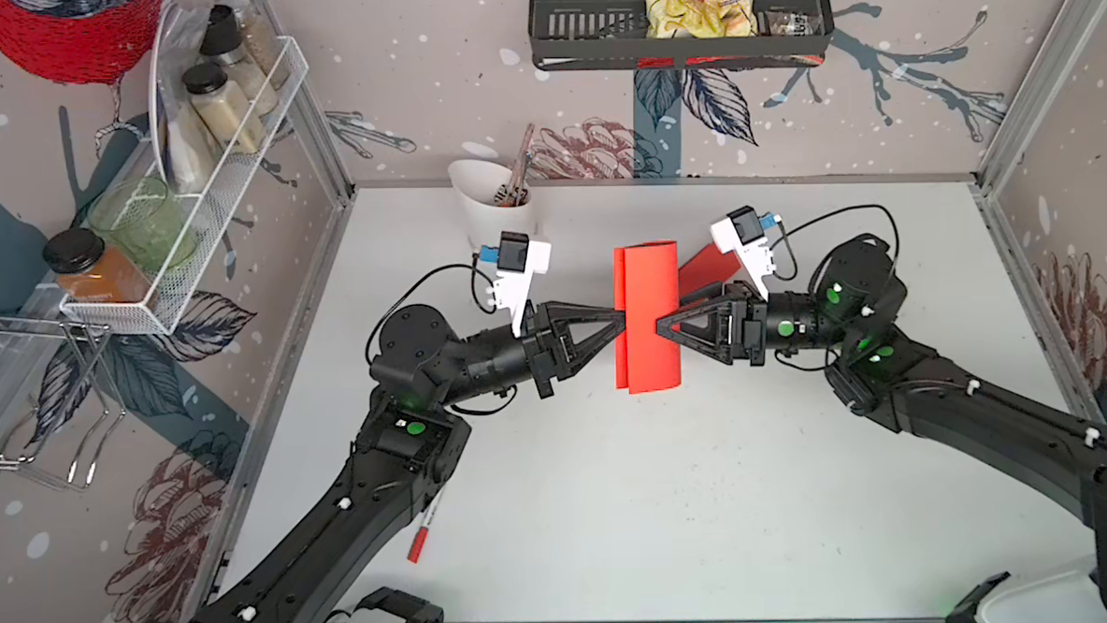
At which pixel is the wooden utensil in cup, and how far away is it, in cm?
(509, 195), 111.1 cm
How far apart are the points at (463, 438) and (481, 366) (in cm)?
6.8
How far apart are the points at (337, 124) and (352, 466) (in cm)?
78.9
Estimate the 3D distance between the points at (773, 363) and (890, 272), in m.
0.156
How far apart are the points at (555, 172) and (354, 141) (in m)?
0.360
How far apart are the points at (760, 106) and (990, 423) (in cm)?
75.8
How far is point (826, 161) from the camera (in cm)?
126.3
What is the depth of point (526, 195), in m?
1.104
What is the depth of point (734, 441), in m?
0.928
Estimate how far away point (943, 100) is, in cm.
119.0
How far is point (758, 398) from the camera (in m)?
0.971
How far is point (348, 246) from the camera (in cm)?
116.8
